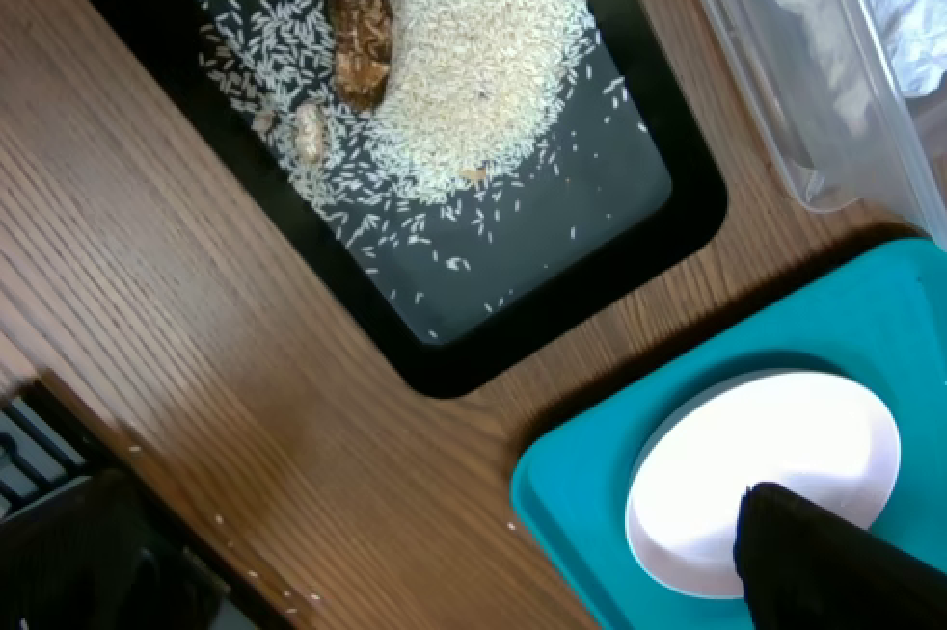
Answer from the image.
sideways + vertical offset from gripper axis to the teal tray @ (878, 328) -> right: 273 millimeters; down: 124 millimeters
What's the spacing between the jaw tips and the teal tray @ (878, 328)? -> approximately 402 millimeters
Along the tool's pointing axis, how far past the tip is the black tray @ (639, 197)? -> approximately 253 millimeters
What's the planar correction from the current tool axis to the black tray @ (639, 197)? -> right: 106 millimeters; down: 34 millimeters
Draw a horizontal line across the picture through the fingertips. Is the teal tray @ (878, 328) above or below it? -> above
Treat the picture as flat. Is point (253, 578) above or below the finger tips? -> below
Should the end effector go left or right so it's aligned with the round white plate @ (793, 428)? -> right
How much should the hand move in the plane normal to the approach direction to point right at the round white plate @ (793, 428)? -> right: 226 millimeters; down: 188 millimeters
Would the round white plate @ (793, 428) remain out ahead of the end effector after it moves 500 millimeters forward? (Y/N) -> N
